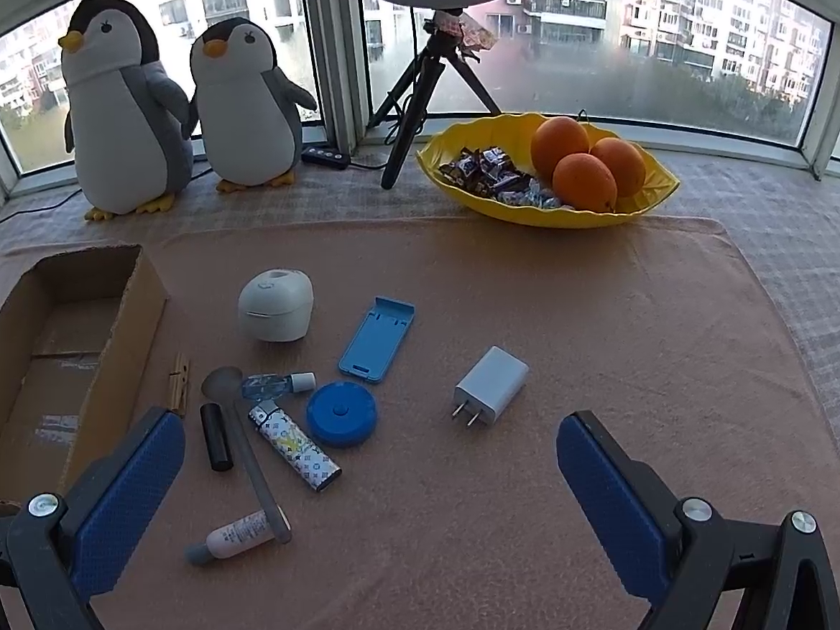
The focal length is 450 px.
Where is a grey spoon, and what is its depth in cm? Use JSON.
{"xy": [253, 460], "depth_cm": 29.2}
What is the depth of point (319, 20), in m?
0.47
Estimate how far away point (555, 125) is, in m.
0.47
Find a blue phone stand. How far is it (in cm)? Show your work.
Pixel: (376, 340)
Edge pixels: (357, 329), (398, 349)
Span in the image = √((398 - 357)² + (349 - 329)²) = 46 px
True span ≈ 3.8 cm
Depth = focal length × true span / span in the image = 450 × 3.8 / 46 = 37.2 cm
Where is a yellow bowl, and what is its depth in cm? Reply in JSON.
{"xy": [645, 202], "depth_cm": 43.6}
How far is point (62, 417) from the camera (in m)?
0.32
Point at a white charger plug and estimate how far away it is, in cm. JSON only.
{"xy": [490, 385], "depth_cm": 29.5}
